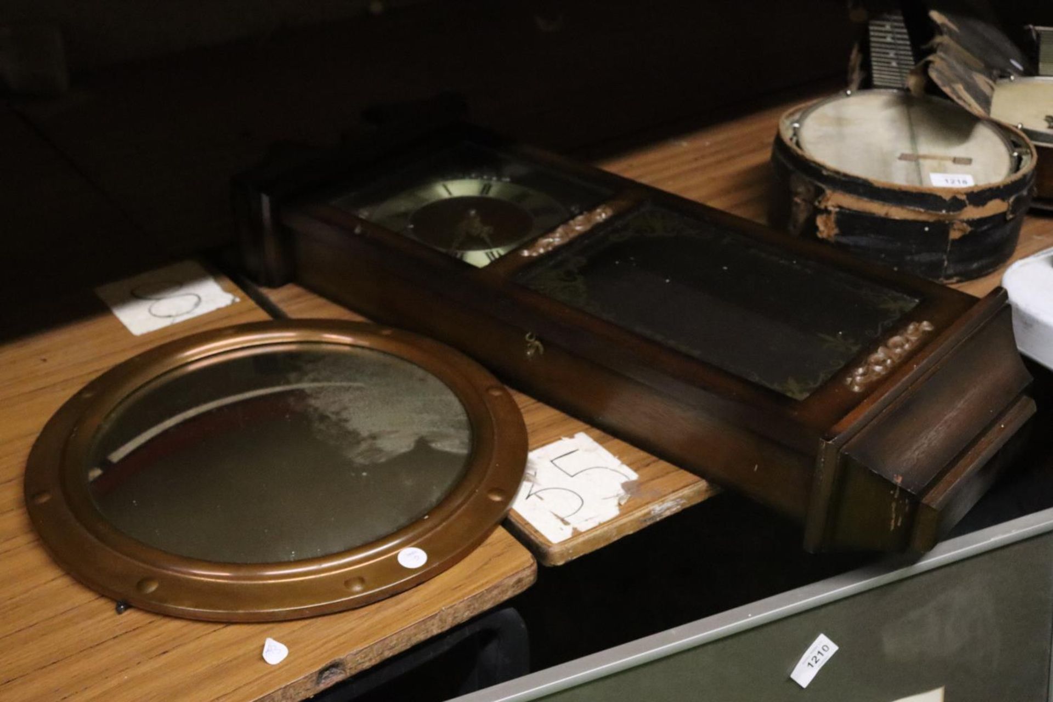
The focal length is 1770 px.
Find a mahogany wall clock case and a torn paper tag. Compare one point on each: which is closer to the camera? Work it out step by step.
Mahogany wall clock case: pixel (663, 324), depth ≈ 141.6 cm
Torn paper tag: pixel (164, 297), depth ≈ 161.4 cm
Depths: 141.6 < 161.4
Answer: mahogany wall clock case
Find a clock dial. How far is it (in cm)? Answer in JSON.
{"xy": [466, 199], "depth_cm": 162.5}
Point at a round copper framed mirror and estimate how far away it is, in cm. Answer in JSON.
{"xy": [274, 471], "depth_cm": 136.2}
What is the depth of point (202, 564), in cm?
127.0
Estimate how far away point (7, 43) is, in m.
1.92
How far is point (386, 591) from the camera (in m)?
1.28
